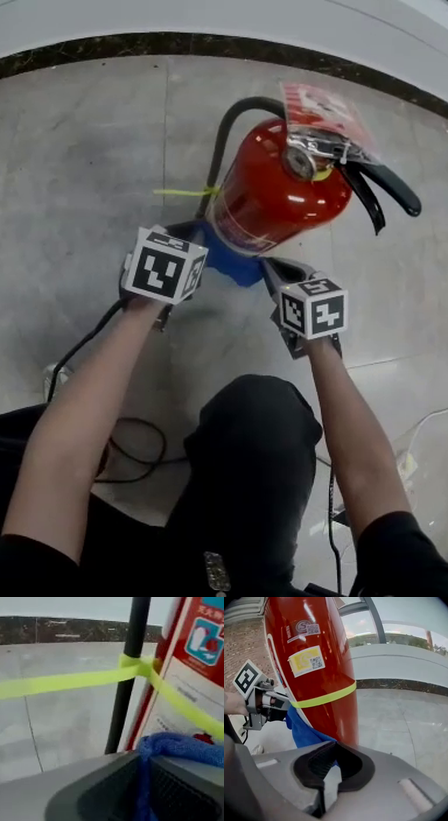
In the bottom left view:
Is the spot at pixel (99, 600) farther from the camera than the spot at pixel (139, 622)?
A. No
B. Yes
B
Compute the depth of the spot at pixel (77, 610) in camera coordinates.
A. 51.7 centimetres
B. 82.9 centimetres
A
Which object, the spot at pixel (44, 761) or the spot at pixel (68, 771), has more distance to the camera?
A. the spot at pixel (44, 761)
B. the spot at pixel (68, 771)
A
